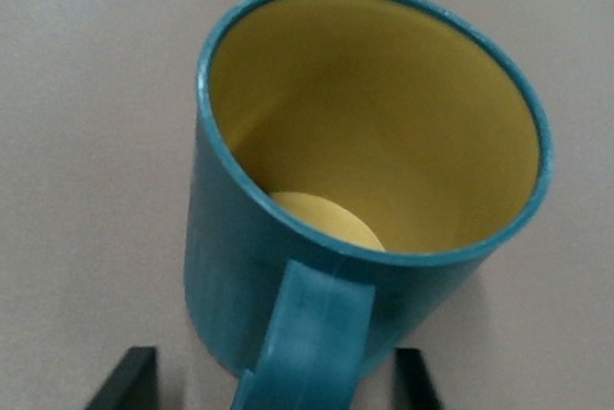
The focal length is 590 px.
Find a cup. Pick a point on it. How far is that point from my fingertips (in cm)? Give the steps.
Where the fingertips would meet: pixel (276, 373), depth ≈ 16.4 cm
Cup: pixel (353, 219), depth ≈ 21.3 cm
Forward = object depth - fingertip depth = 21.3 - 16.4 = 4.9 cm
Right of the fingertips ≈ 2.5 cm
Down from the fingertips ≈ -3.7 cm
Distance = sqrt(forward^2 + right^2 + down^2) = sqrt(4.9^2 + 2.5^2 + (-3.7)^2) = 6.6 cm
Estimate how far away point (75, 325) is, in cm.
17.5
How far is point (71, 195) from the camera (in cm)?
20.1
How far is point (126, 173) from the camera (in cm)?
21.2
